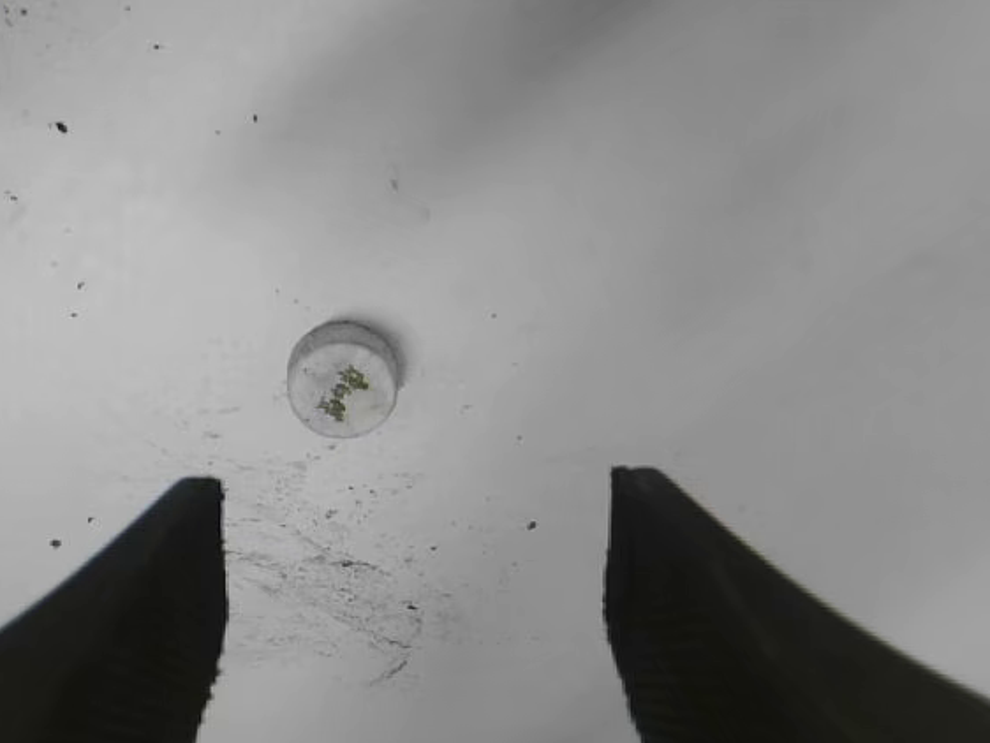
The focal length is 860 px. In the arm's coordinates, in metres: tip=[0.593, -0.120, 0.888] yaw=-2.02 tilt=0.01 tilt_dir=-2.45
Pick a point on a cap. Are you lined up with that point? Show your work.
Cap: pixel (342, 379)
Going straight down, the gripper lands at: (408, 276)
Gap right in the image ≈ -0.018 m
Gap up in the image ≈ -0.023 m
Image right, in the arm's axes = (cos(yaw), sin(yaw)) = (cos(-2.02), sin(-2.02)) = (-0.434, -0.901)
Image up, in the arm's axes = (-sin(yaw), cos(yaw)) = (0.901, -0.434)
Move = gap right * image right + gap up * image up = -0.018 * (-0.434, -0.901) + (-0.023) * (0.901, -0.434) = (-0.013, 0.026) m
Goal = tip + move = (0.593, -0.120) + (-0.013, 0.026) = (0.580, -0.094) m
Length of the move = sqrt((-0.013)^2 + 0.026^2) = 0.029 m
Lined up (within 0.02 m)? 0.029 >= 0.02, so no
